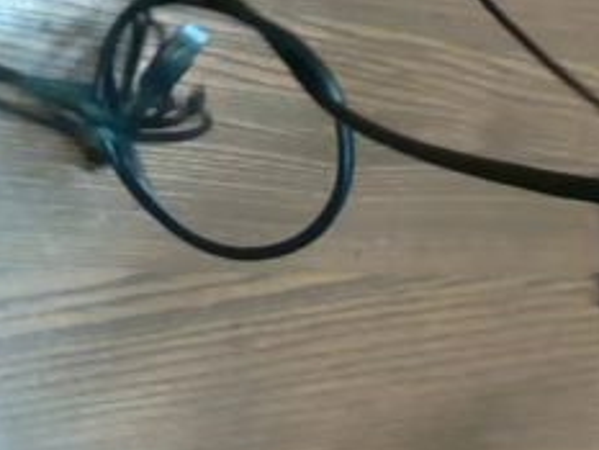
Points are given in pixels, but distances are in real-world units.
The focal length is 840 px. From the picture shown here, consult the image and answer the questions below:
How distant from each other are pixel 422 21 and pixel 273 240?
18.2 cm

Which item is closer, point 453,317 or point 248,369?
point 248,369

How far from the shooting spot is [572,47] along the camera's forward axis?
0.640 m

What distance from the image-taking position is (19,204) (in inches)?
17.63

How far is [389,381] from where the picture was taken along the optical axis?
0.595 meters

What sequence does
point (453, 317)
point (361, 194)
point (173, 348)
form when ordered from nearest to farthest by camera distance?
1. point (173, 348)
2. point (361, 194)
3. point (453, 317)

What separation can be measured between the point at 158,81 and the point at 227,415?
213 mm

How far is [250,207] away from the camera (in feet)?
1.705

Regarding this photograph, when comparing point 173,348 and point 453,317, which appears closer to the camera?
point 173,348

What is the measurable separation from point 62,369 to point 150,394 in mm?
57

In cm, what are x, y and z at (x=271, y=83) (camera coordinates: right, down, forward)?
(-1.8, -8.8, 51.5)

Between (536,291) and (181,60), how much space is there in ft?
1.111

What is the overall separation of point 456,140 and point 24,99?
0.988 ft

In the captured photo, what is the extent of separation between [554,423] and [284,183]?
1.037 feet

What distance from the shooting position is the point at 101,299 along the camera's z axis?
480 mm

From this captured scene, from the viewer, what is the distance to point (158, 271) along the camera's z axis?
49.5 centimetres

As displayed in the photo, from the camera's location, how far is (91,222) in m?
0.470

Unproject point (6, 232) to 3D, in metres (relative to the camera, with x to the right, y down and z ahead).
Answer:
(-0.160, 0.004, 0.447)

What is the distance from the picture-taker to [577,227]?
0.667 meters

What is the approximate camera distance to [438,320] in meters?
0.609

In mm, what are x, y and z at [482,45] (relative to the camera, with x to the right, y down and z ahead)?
(129, -128, 595)

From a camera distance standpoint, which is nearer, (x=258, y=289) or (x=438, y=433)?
(x=258, y=289)

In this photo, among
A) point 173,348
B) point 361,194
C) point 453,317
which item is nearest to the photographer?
point 173,348
